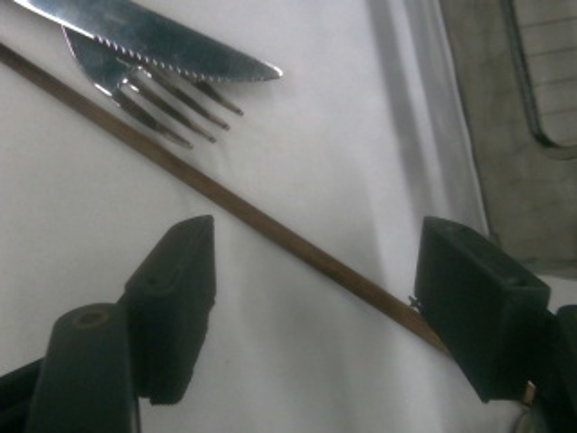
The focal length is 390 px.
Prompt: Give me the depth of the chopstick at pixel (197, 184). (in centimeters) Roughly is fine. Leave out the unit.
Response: 12

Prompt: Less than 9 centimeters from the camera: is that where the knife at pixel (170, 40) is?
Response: no

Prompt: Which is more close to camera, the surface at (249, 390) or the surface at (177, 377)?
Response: surface at (177, 377)

